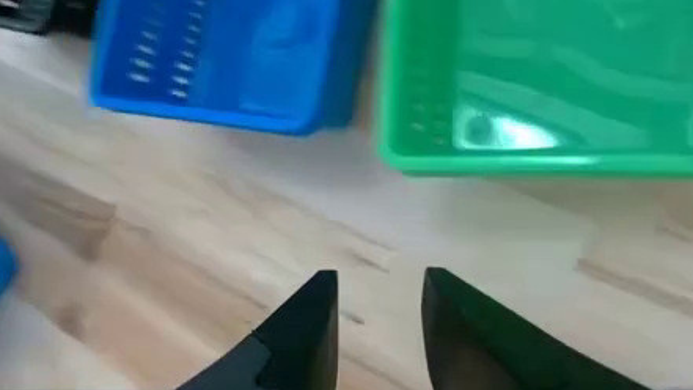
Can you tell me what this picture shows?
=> A pair of black gripper fingers points over a light wood-patterned surface toward a blue plastic basket and a green one, with small parts of a black object and another blue object at the left edge.
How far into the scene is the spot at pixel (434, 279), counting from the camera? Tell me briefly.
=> About 100 millimetres from the camera.
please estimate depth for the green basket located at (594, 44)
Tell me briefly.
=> Looks like 212 millimetres.
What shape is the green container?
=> It looks rectangular with rounded corners.
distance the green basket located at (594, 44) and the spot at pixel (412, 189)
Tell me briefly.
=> roughly 96 millimetres
